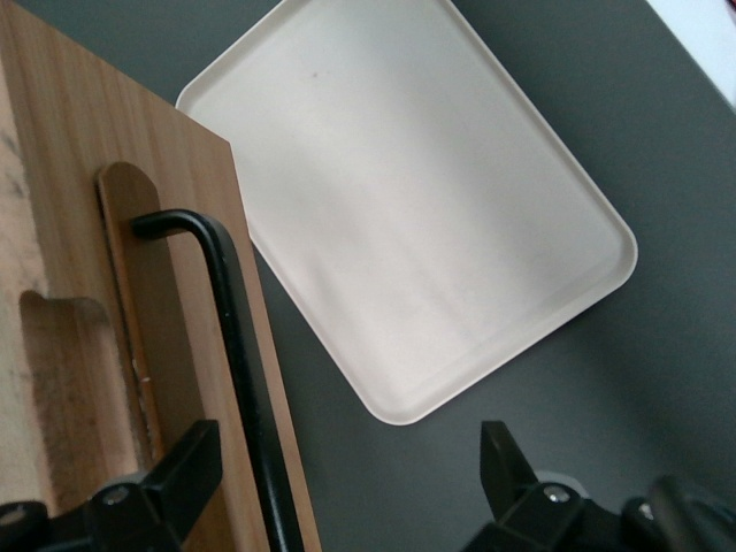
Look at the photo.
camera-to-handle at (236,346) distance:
14.7 cm
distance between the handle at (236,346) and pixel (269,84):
34.9 cm
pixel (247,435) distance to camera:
14.4 cm
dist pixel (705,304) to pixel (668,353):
5.0 cm
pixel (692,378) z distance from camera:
36.6 cm
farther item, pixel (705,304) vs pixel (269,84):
pixel (269,84)
